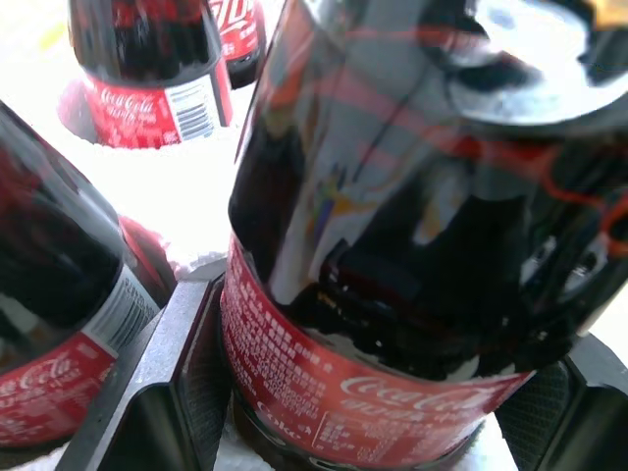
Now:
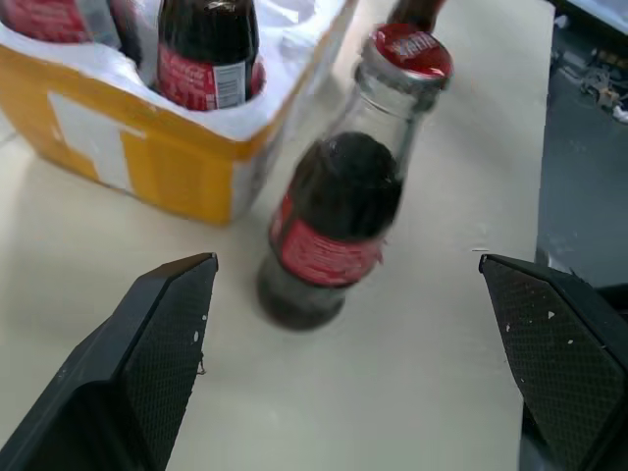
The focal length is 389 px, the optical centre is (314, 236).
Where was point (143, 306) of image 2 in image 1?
on the gripper
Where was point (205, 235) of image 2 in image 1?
out of view
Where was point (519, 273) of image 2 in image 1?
on the gripper
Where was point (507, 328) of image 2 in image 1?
on the gripper
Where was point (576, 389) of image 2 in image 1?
on the gripper
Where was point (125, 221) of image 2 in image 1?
out of view
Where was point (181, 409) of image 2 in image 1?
on the gripper
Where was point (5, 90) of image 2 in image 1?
out of view
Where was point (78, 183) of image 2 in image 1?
out of view
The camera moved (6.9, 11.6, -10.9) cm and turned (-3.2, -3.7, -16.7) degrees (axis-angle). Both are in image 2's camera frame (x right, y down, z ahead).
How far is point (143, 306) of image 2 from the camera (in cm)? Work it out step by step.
In image 1: it moves with the camera, so can't triangulate
Depth by eye ≈ 6.9 cm
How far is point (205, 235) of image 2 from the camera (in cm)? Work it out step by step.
In image 1: out of view, so can't triangulate
Depth by eye ≈ 25.1 cm
